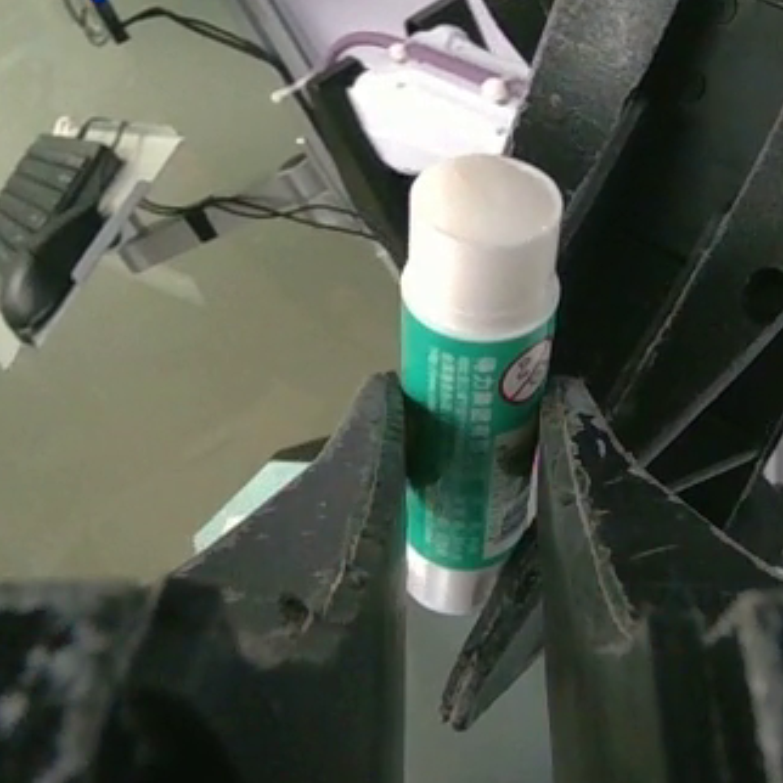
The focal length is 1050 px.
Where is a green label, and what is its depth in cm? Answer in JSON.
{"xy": [470, 380], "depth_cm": 12.0}
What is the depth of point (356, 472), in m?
0.102
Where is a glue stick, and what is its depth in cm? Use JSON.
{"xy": [485, 198], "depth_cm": 11.3}
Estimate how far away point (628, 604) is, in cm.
7.0
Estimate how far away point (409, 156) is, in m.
0.501
